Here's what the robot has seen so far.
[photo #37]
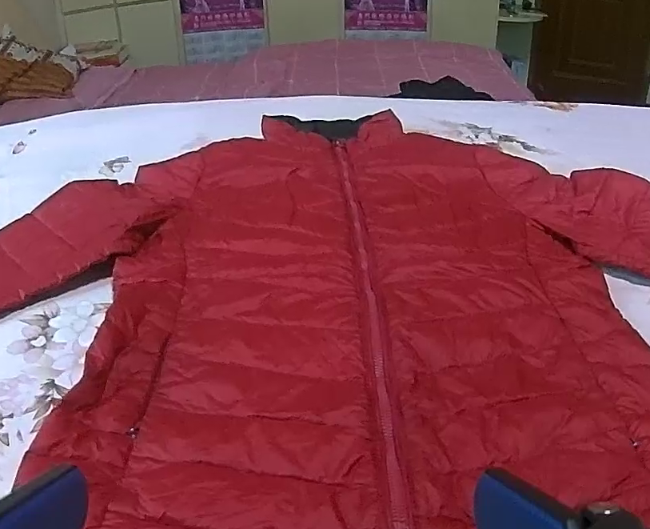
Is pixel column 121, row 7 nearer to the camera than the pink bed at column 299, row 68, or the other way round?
The pink bed at column 299, row 68

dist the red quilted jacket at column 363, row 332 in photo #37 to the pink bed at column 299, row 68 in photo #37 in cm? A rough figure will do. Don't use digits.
One hundred sixty-one centimetres

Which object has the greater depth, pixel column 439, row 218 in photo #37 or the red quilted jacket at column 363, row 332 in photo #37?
Pixel column 439, row 218 in photo #37

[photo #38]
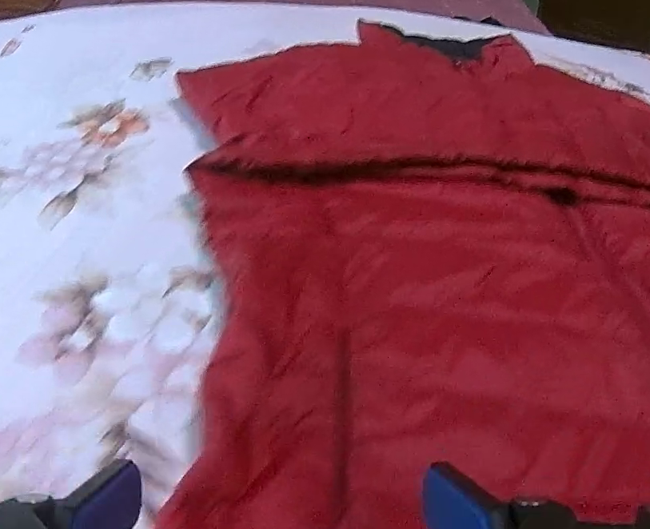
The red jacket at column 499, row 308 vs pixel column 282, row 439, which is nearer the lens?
Pixel column 282, row 439

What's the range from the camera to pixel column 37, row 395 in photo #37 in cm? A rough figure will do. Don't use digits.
Thirty-eight centimetres

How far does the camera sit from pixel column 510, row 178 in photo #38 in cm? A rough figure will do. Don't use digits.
Thirty-five centimetres

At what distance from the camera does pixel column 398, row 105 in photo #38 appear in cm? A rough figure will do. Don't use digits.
Forty-two centimetres

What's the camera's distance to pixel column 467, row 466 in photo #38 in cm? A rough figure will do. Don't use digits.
Nineteen centimetres

